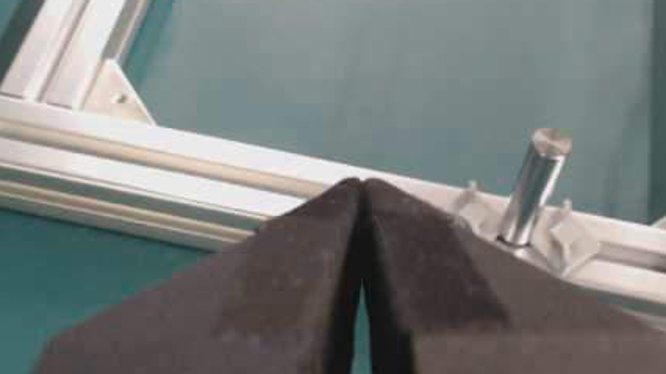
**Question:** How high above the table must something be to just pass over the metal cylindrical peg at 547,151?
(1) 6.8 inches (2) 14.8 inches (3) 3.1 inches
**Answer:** (3) 3.1 inches

